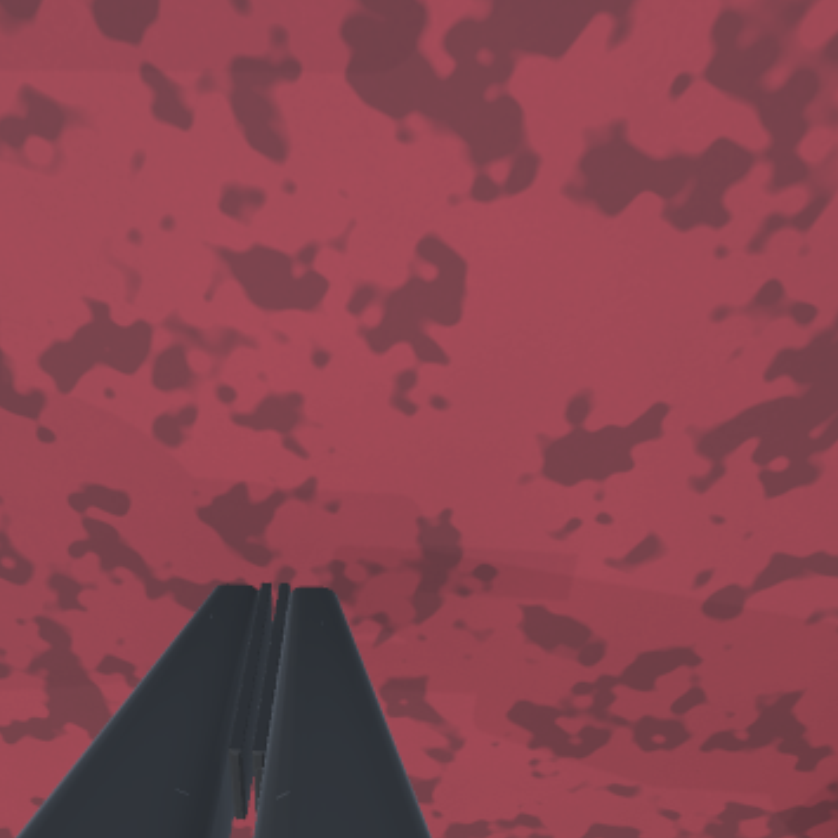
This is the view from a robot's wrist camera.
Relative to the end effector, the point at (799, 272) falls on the right.
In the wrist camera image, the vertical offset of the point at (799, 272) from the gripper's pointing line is 2 inches up.
